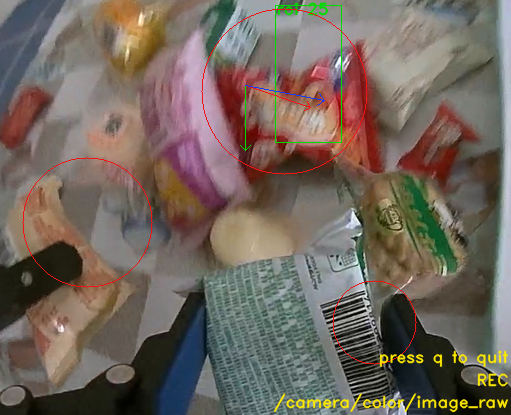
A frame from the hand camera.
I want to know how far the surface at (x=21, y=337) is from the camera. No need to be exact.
26cm

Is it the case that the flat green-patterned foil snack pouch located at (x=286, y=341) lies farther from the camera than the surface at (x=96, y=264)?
No

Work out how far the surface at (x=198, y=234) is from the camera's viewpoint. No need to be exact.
19cm

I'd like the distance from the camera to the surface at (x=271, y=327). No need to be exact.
10cm

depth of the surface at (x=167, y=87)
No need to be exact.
19cm

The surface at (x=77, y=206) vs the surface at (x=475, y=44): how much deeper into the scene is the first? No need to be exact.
9cm

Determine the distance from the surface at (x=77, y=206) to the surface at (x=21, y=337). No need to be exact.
12cm

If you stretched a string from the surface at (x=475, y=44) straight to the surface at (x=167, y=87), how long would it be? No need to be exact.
19cm

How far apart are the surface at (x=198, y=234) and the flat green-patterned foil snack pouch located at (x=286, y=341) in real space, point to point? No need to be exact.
10cm

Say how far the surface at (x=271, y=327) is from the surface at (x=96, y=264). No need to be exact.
10cm

